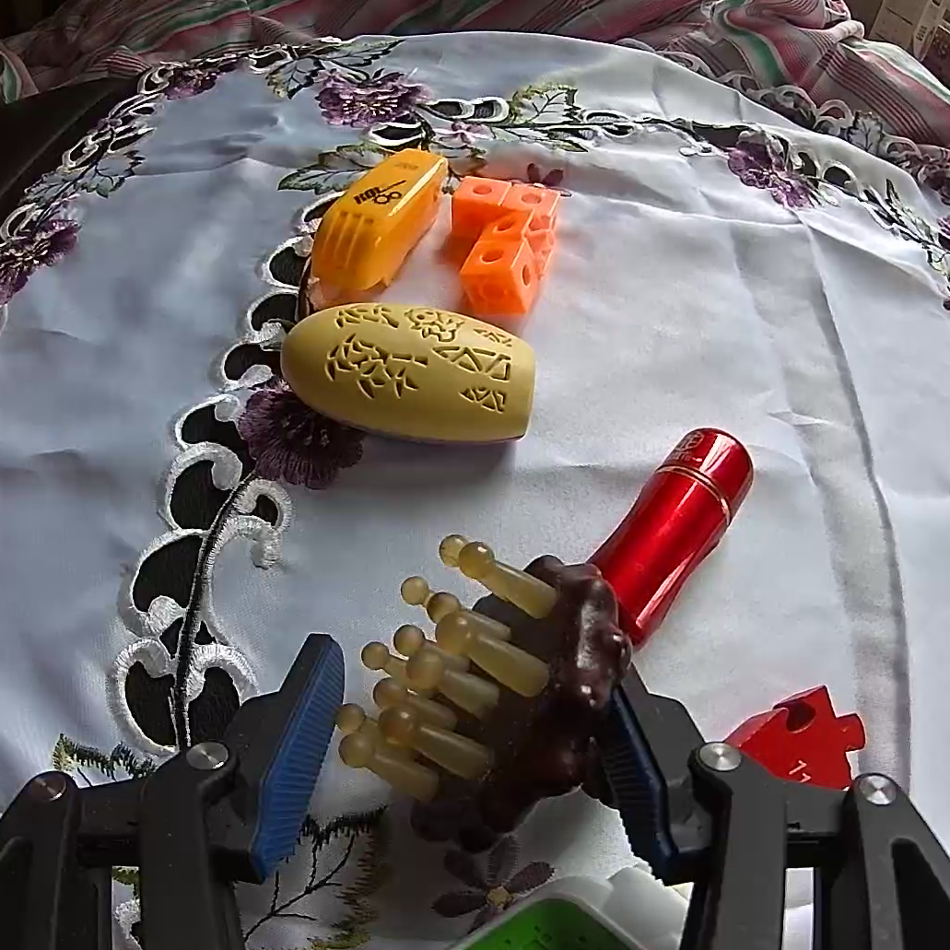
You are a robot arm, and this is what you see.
Suppose a sheet of paper hides the photo's left half. Would most of the red tube be hidden? no
The red tube never gets reached by a sideways scan starting at the image centre if the scan goes which way, right or left? left
